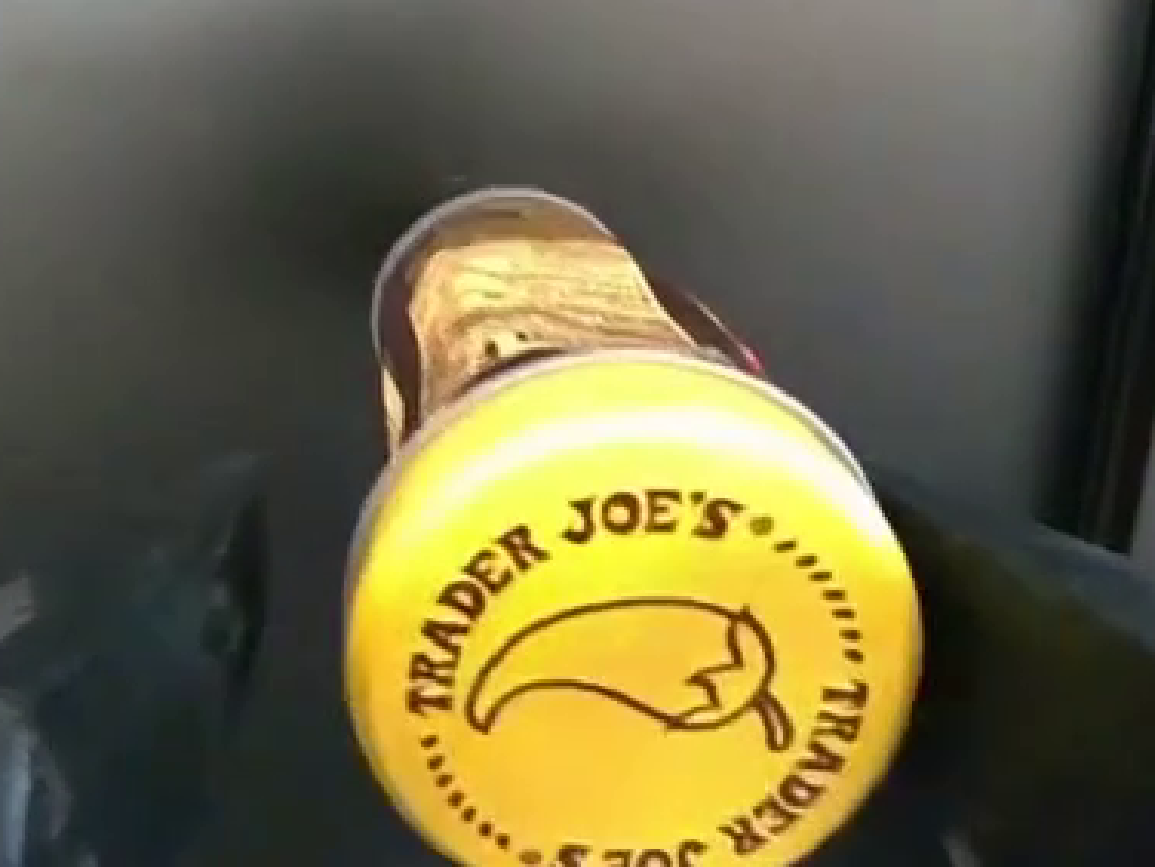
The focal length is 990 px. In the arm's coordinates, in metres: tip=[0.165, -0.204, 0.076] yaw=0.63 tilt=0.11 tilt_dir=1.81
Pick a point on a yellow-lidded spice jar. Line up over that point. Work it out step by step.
Yellow-lidded spice jar: at (631, 644)
Going straight down, the gripper lands at: (552, 492)
Offset right in the picture ≈ 0.002 m
Offset up in the picture ≈ 0.002 m
Picture right, in the arm's axes = (cos(yaw), sin(yaw)) = (cos(0.63), sin(0.63)) = (0.808, 0.589)
Picture up, in the arm's axes = (-sin(yaw), cos(yaw)) = (-0.589, 0.808)
Move = offset right × picture right + offset up × picture up = 0.002 × (0.808, 0.589) + 0.002 × (-0.589, 0.808) = (0.000, 0.003) m
New position = tip + move = (0.165, -0.204) + (0.000, 0.003) = (0.165, -0.201) m
Distance to move = √(0.000² + 0.003²) = 0.003 m
Already lined up (within 0.02 m)? 0.003 < 0.02, so yes
